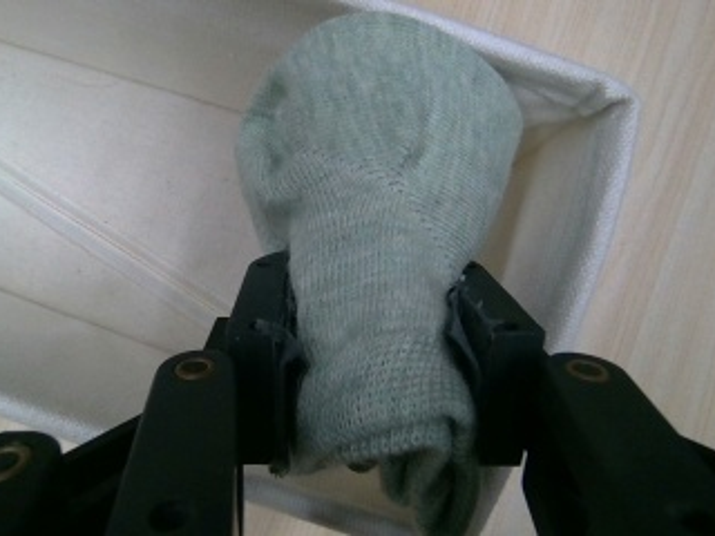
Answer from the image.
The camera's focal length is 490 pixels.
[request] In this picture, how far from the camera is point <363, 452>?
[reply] approx. 7.5 cm
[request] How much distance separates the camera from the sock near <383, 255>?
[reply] approx. 8.8 cm
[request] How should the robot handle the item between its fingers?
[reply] Keep a gentle but steady grip so the soft fabric doesn't slip or unroll.
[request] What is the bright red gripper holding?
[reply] The gripper is black; it's holding a sock.
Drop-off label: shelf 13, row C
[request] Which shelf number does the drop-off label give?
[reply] Shelf 13
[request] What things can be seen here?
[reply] A sock, a fabric bin, a black gripper and a light wood-grain surface.
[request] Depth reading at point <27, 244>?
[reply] approx. 18.2 cm
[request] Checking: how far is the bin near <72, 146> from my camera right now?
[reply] approx. 18.6 cm
